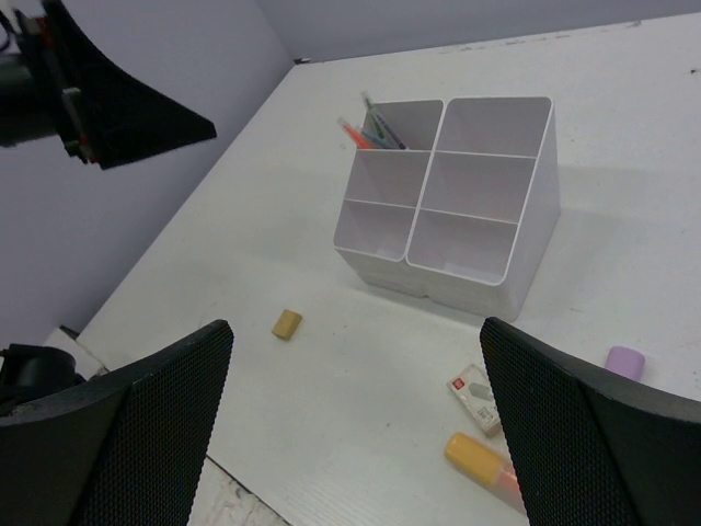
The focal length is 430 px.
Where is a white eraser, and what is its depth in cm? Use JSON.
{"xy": [471, 386], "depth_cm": 35.9}
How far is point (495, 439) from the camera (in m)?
0.342
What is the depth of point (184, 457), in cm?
11.0
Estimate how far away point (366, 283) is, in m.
0.495
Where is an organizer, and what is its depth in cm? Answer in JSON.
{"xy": [449, 218], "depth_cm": 38.1}
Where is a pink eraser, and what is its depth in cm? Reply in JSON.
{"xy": [627, 362], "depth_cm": 31.6}
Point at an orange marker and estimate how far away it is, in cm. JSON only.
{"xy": [358, 139], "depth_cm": 44.8}
